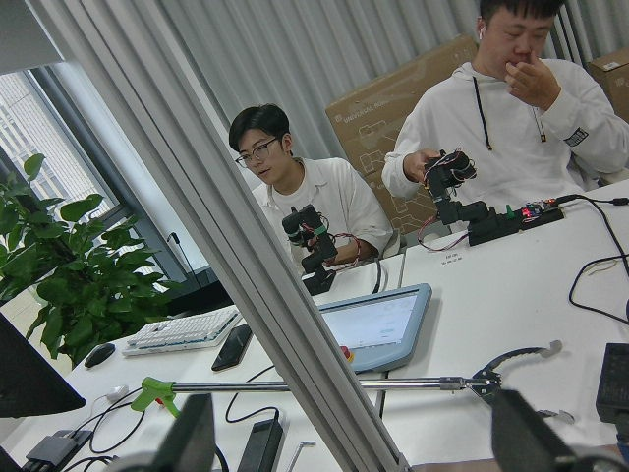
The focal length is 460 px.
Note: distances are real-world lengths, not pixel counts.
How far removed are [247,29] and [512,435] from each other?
11.220 feet

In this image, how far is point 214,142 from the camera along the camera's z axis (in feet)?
1.22

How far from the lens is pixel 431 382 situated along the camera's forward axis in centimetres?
68.0

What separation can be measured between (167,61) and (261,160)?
3.566ft

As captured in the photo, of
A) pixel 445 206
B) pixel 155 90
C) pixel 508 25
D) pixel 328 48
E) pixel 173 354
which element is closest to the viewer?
pixel 155 90

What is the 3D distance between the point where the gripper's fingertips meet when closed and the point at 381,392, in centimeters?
64.4

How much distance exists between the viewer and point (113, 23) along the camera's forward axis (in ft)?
1.09

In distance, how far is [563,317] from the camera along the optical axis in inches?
28.12

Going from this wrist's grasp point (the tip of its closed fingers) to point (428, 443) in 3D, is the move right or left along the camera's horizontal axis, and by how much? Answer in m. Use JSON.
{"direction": "right", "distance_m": 0.143}

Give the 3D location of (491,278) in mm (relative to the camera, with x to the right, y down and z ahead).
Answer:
(341, 83, 890)

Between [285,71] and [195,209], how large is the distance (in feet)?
10.05

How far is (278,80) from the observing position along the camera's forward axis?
326.4 cm

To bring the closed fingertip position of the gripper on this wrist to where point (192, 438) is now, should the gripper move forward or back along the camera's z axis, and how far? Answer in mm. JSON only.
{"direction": "back", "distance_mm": 40}

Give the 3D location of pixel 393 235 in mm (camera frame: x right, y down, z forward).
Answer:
(252, -2, 1494)

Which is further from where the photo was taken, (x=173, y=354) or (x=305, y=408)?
(x=173, y=354)

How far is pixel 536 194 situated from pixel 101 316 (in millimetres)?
2477

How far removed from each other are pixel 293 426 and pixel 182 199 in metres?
0.54

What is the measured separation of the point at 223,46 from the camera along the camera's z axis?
3.25 meters

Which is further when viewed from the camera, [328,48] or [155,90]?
[328,48]

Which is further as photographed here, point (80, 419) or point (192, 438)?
point (80, 419)

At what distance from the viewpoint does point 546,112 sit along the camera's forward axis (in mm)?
1137

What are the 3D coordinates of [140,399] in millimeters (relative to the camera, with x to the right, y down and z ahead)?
(-371, 344, 959)

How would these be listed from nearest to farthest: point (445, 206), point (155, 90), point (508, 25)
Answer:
1. point (155, 90)
2. point (445, 206)
3. point (508, 25)

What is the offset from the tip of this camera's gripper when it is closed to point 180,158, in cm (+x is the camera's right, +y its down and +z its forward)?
(-12.1, -11.9, 20.6)

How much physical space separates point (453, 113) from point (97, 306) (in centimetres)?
234.0

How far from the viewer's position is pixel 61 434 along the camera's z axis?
3.746 feet

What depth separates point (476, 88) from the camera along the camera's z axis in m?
1.33
